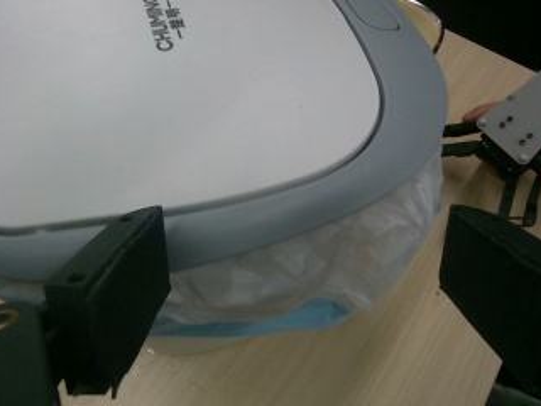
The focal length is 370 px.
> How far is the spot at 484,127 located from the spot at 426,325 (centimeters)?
18.9 centimeters
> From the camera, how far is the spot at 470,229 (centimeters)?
8.6 centimeters
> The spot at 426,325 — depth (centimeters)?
34.6 centimeters
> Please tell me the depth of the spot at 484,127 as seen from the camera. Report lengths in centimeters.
32.4 centimeters
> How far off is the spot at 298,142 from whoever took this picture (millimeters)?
124 millimeters
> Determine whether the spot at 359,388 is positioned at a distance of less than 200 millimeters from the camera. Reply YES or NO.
NO
